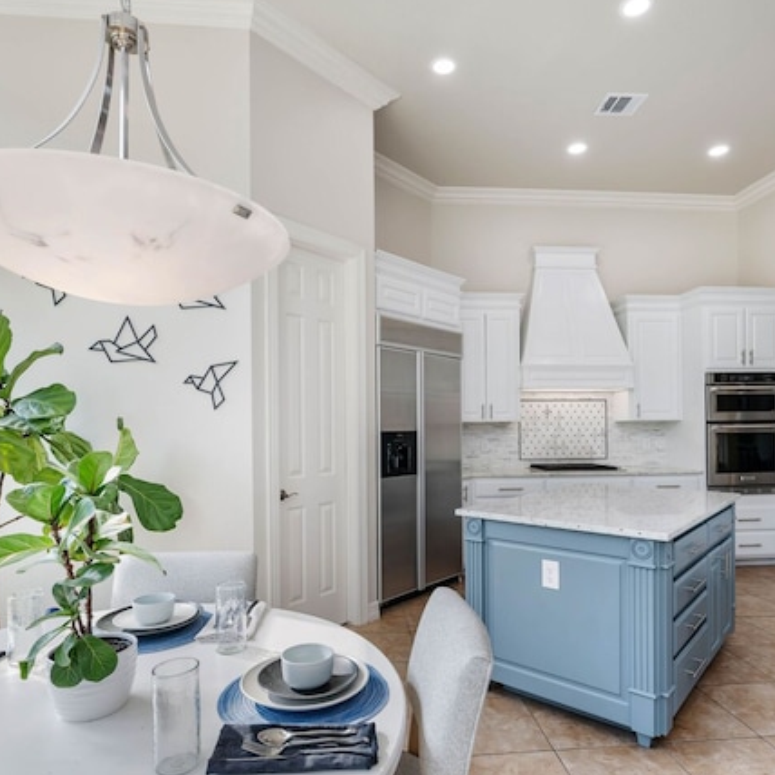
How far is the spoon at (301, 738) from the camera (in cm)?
106.2
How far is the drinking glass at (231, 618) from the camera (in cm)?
150.3
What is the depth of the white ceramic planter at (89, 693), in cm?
113.3
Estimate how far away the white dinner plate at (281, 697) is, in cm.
119.8
